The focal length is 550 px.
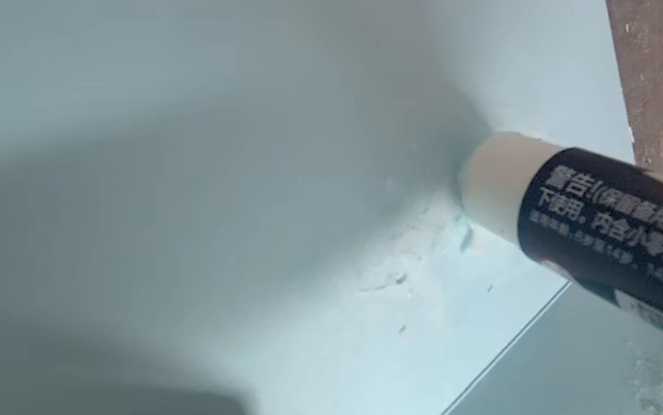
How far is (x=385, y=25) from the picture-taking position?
4.96 inches

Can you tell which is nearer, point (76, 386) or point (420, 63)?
point (76, 386)

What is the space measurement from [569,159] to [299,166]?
0.184 ft

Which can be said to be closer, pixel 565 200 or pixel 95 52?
pixel 95 52

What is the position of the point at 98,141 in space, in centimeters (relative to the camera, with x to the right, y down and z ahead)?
(-3.7, -1.0, 8.1)

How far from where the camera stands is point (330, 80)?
11.5cm

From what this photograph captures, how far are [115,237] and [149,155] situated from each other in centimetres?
1.4

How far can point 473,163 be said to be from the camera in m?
0.138

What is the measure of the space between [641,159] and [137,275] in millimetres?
206

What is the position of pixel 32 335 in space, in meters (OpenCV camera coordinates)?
(-0.044, 0.017, 0.075)

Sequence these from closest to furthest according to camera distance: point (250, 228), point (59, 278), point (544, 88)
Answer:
point (59, 278)
point (250, 228)
point (544, 88)

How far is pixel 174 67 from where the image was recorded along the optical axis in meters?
0.090

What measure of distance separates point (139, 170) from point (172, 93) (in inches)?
0.55

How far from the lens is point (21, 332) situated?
7.4cm

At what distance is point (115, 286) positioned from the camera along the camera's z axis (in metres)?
0.084

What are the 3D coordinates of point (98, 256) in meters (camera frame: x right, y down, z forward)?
(-0.037, 0.007, 0.082)

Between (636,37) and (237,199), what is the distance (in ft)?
0.642

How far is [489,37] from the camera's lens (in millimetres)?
154

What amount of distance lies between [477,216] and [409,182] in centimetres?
1.9

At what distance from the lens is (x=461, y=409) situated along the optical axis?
0.467 ft

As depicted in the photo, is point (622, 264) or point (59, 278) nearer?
point (59, 278)

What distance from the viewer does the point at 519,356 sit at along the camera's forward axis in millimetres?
157

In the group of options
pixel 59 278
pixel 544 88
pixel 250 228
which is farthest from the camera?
pixel 544 88
